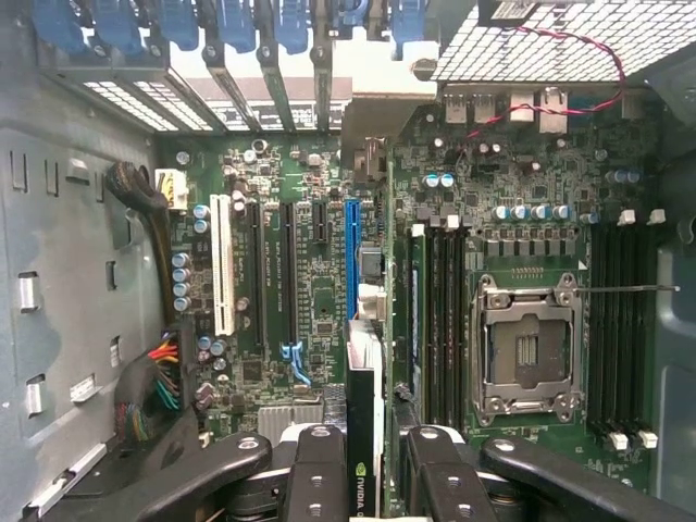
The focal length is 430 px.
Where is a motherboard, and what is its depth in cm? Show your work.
Pixel: (486, 245)
Edges: (176, 299), (652, 296)
Apparent size = √((652 − 176)² + (299 − 296)²) = 476 px
Real size ≈ 31.2 cm
Distance = focal length × real size / apparent size = 430 × 31.2 / 476 = 28.2 cm
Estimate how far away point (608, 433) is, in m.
0.282
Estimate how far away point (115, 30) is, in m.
0.147
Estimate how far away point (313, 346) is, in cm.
27.9
